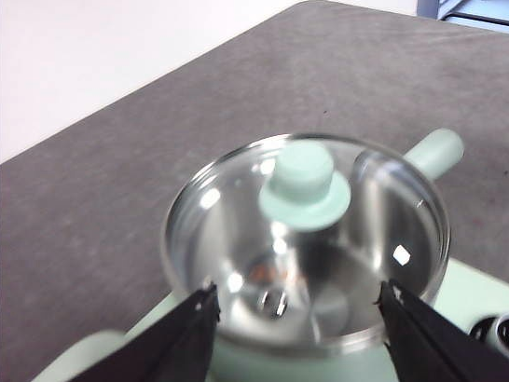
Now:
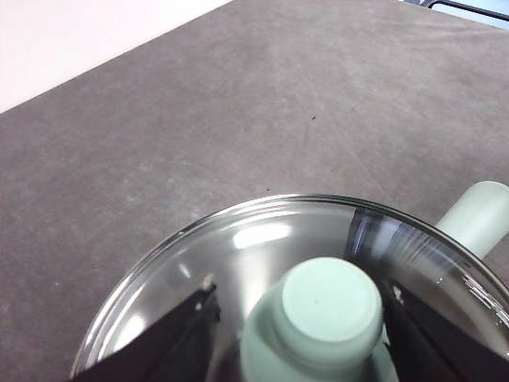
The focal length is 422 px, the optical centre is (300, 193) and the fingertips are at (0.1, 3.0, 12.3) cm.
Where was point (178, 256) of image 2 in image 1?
[227, 172]
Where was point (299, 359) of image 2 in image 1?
[289, 189]
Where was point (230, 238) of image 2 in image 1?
[256, 163]
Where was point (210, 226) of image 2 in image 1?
[244, 156]
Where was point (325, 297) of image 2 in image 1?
[301, 154]
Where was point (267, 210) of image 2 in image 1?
[279, 147]
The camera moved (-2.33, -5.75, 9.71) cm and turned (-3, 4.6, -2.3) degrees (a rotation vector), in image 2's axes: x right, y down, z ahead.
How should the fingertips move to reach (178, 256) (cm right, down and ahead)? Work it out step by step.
Same point in image 1: (227, 172)
Lens distortion: small
With the camera's turn undone = (227, 172) rotated by (3, -4.6, 2.3) degrees = (193, 146)
Parallax in y = 146 - 256 = -110 px
Pixels from centre = 146 - 193 = -47 px
Depth = (focal length × move down - pixels from centre × move ahead) / parallax = (422 × (-5.75) - (-47) × 9.71) / (-110) = (-2426.5 - (-456.37)) / (-110) = -1970.13 / (-110) = 17.9 cm
Right of the camera = (x - centre x) × depth / focal length = (178 - 300) × 17.9 / 422 = -5.2 cm
Down from the camera = (y - centre y) × depth / focal length = (256 - 193) × 17.9 / 422 = 2.7 cm
From the fingertips = (right, down, depth) - fingertips = (-5.2, 2.7, 17.9) - (0.1, 3.0, 12.3) = (-5.3, -0.3, 5.6) cm
Between the fingers? no
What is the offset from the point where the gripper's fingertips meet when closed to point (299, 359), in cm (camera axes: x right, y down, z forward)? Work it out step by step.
Same point in image 1: (289, 189)
Lens distortion: small
With the camera's turn undone = (289, 189) rotated by (3, -4.6, 2.3) degrees = (256, 166)
Parallax in y = 166 - 359 = -193 px
Pixels from centre = 166 - 193 = -27 px
Depth = (focal length × move down - pixels from centre × move ahead) / parallax = (422 × (-5.75) - (-27) × 9.71) / (-193) = (-2426.5 - (-262.17)) / (-193) = -2164.33 / (-193) = 11.2 cm
Right of the camera = (x - centre x) × depth / focal length = (299 - 300) × 11.2 / 422 = 0.0 cm
Down from the camera = (y - centre y) × depth / focal length = (359 - 193) × 11.2 / 422 = 4.4 cm
From the fingertips = (right, down, depth) - fingertips = (0.0, 4.4, 11.2) - (0.1, 3.0, 12.3) = (-0.1, 1.4, -1.1) cm
Between the fingers? yes
